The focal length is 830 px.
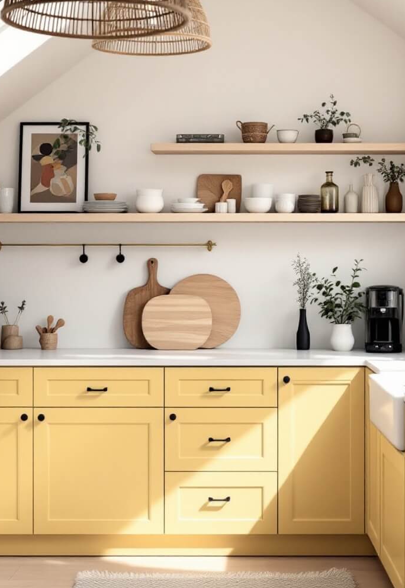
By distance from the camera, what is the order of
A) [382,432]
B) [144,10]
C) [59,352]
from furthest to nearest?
1. [59,352]
2. [382,432]
3. [144,10]

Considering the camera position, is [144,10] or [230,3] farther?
[230,3]

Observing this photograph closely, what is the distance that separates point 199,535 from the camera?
12.6 feet

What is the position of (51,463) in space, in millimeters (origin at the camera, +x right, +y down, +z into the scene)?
(-687, 774, 3833)

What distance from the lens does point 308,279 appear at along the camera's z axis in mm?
4365

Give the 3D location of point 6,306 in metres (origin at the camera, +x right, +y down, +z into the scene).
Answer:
(-1.04, 0.07, 4.45)

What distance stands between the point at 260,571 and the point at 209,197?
73.8 inches

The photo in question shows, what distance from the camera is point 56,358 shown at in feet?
12.8

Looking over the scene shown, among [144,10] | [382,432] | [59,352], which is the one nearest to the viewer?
[144,10]

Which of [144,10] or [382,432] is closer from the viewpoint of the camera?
[144,10]

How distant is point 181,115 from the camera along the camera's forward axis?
440 centimetres

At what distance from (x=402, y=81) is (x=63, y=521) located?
2791 mm

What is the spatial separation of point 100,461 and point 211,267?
47.1 inches

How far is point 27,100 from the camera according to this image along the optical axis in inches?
174

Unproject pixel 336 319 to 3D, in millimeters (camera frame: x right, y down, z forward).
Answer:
(687, 130, 4268)

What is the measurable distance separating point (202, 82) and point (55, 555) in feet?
8.13

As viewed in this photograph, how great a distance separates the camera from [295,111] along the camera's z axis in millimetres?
4388

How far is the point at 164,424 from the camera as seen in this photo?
3824mm

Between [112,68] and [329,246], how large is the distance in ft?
4.88

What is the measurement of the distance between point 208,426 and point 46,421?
0.74 meters

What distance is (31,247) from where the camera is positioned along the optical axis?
4.45 metres

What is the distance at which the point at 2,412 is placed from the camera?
151 inches
